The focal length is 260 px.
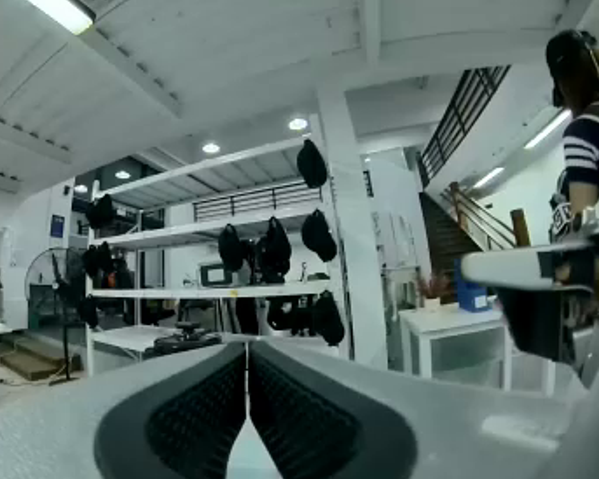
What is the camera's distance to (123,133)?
2617 millimetres

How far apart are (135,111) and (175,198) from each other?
46.06 inches

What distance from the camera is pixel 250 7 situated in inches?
57.55

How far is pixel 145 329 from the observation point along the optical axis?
210.8 cm

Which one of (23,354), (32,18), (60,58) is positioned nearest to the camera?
(32,18)

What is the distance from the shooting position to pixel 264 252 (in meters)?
1.413

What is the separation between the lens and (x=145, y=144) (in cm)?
264.5

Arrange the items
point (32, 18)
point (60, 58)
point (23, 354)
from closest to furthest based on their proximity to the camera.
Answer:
1. point (32, 18)
2. point (60, 58)
3. point (23, 354)

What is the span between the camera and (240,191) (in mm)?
2248

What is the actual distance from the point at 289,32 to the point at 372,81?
0.843m

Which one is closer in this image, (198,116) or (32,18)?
(32,18)

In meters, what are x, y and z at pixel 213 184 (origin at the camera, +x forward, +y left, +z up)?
(2.061, 0.699, 0.454)

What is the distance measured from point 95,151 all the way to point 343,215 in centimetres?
330.6

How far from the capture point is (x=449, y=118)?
4.982 m

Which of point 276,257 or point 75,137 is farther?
point 75,137

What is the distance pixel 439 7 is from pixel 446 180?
5005 millimetres

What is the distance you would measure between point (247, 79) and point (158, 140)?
1271 millimetres

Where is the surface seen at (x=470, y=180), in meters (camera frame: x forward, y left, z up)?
(5.511, -3.858, 1.216)

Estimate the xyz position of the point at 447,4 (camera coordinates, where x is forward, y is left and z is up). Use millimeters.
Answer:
(1560, -1277, 1789)

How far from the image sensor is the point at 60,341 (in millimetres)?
2669

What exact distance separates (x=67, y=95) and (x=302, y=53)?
2.355 metres

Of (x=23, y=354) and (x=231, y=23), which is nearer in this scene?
(x=231, y=23)

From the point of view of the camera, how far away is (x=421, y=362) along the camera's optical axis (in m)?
1.314
